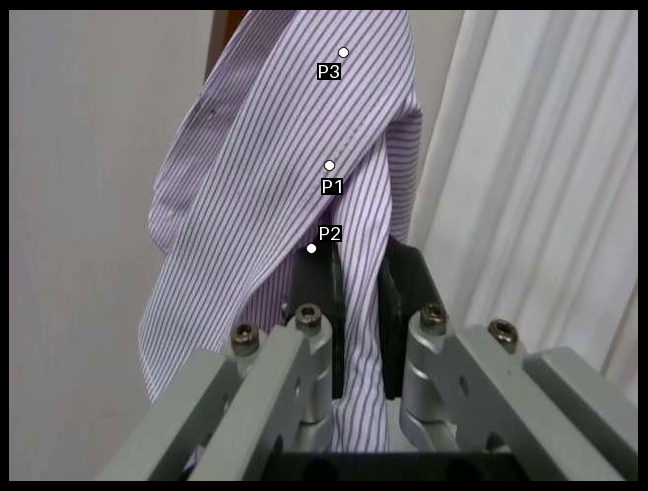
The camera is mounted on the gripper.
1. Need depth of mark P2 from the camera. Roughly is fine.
The camera's distance to mark P2 comes out to 12 centimetres.
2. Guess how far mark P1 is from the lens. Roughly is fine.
Relative to the camera, mark P1 sits at a depth of 12 centimetres.
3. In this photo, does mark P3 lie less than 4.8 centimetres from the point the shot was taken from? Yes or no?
No
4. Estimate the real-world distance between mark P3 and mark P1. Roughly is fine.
The direct distance between mark P3 and mark P1 works out to 3 centimetres.
